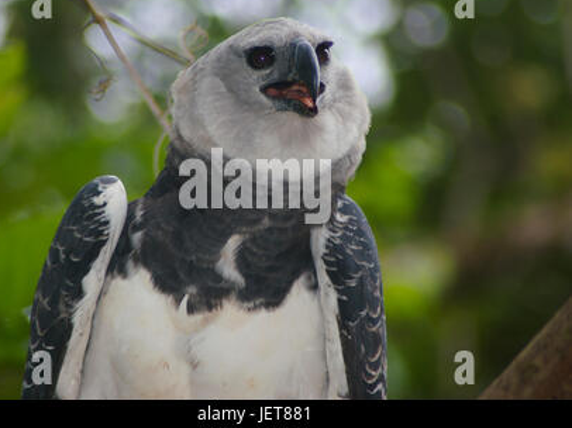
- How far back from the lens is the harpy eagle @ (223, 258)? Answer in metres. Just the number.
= 0.826
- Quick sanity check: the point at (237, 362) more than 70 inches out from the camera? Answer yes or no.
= No
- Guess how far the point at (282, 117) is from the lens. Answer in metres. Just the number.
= 0.822
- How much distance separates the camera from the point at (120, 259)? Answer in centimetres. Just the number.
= 83.8
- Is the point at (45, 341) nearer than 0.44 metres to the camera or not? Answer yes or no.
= No
